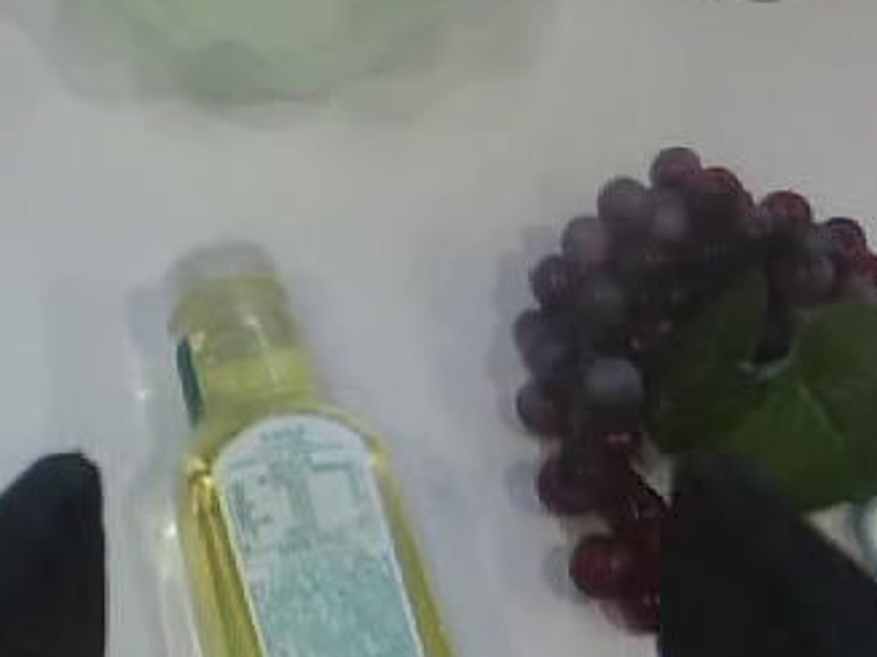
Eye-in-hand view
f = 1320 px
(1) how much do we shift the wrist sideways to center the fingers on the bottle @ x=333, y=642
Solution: The left-right offset of the bottle @ x=333, y=642 with respect to the end effector is 0.4 inches to the left.
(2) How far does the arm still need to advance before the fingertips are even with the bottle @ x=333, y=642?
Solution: Along where the gripper points, the separation between its tips and the bottle @ x=333, y=642 is 6.6 inches.
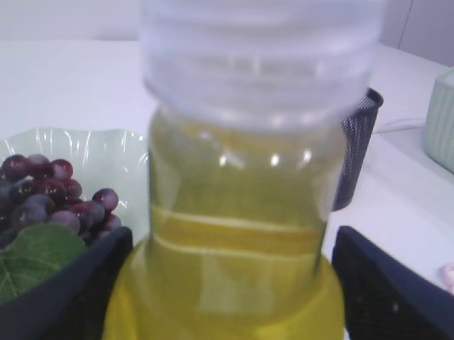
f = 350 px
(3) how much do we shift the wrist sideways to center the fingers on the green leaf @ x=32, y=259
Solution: The left-right offset of the green leaf @ x=32, y=259 with respect to the end effector is 4.0 inches to the left.
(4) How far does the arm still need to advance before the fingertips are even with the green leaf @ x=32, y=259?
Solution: Along where the gripper points, the separation between its tips and the green leaf @ x=32, y=259 is 1.9 inches.
